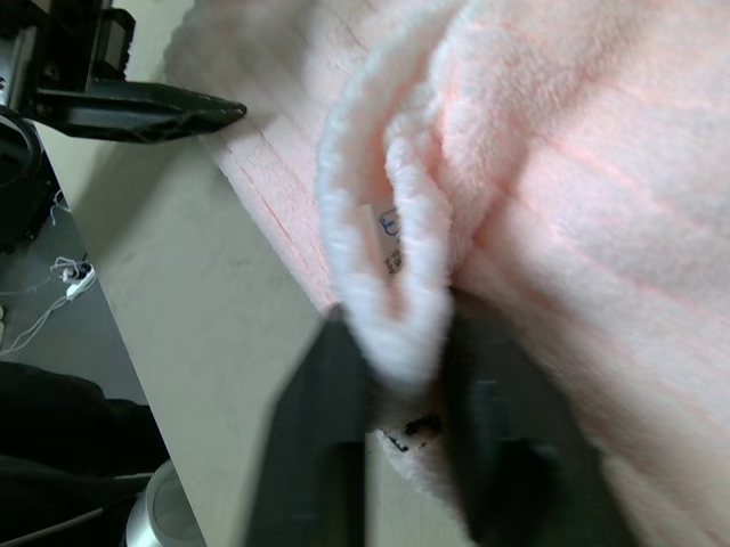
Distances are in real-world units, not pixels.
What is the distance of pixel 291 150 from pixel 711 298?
0.12m

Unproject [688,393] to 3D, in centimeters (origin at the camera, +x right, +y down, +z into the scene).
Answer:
(5.3, 2.0, 7.2)

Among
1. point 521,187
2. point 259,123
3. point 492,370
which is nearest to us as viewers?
point 492,370

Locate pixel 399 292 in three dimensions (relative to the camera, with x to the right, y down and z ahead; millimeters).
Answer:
(6, 3, 72)

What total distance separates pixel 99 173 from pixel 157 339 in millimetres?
135

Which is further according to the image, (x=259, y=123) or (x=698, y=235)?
(x=259, y=123)

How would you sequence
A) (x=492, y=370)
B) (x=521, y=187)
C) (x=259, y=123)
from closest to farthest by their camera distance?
1. (x=492, y=370)
2. (x=521, y=187)
3. (x=259, y=123)

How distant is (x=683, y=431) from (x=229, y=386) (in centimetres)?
13.5

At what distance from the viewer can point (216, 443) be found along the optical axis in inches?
6.29

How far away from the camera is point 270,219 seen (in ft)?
0.52

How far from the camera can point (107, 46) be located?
177 mm

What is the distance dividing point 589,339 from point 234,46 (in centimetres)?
18.1

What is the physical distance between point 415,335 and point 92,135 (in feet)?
0.55

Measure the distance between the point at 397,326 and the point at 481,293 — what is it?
27 mm

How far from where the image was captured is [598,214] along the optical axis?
0.257 feet

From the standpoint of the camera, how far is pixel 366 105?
8.7 centimetres

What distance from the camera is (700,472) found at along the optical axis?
70 millimetres

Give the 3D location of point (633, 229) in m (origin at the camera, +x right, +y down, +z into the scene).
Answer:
(0.046, -0.007, 0.075)

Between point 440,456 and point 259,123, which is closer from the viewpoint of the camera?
point 440,456

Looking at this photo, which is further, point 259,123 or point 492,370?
point 259,123

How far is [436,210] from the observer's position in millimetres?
75

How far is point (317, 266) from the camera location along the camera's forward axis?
0.14 meters

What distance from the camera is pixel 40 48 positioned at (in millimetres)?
158
